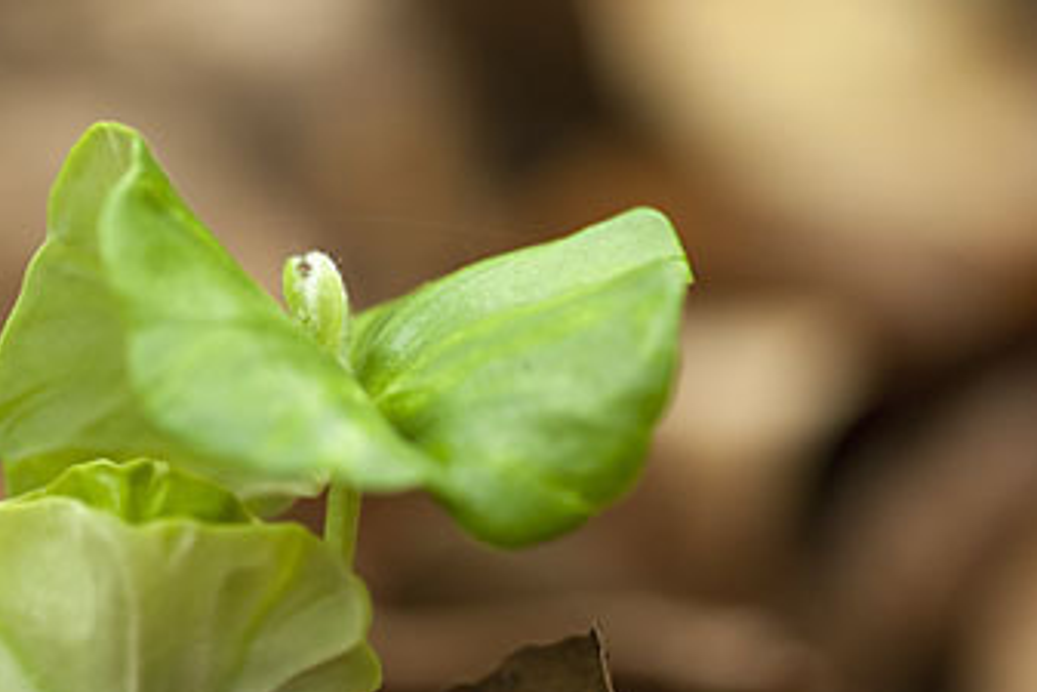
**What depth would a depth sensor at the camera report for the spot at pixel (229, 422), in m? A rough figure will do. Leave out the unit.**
0.20

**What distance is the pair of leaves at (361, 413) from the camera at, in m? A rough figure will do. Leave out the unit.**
0.20

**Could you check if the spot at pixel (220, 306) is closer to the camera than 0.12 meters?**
No

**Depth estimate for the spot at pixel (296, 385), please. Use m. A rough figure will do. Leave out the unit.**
0.20

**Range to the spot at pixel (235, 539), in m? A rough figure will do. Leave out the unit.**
0.21

